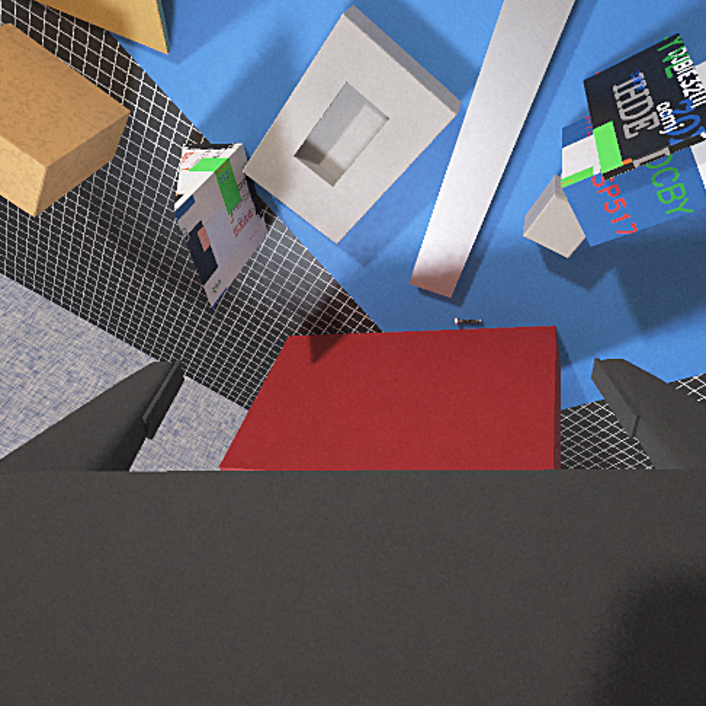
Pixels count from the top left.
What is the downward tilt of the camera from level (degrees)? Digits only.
41
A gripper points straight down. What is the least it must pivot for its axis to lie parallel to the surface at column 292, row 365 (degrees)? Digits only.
0
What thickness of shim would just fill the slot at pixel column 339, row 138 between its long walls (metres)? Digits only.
0.030
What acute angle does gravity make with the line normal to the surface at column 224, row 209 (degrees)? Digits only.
90
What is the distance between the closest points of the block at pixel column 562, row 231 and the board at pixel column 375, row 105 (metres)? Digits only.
0.069
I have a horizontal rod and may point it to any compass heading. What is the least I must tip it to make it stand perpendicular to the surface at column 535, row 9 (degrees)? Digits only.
90
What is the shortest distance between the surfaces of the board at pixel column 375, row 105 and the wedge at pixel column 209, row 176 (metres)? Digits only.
0.005
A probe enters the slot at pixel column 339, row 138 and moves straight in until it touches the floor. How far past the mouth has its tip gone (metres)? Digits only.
0.010
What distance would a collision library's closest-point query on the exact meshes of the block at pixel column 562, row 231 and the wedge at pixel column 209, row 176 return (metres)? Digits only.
0.182
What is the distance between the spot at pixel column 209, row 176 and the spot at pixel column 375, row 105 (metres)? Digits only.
0.107
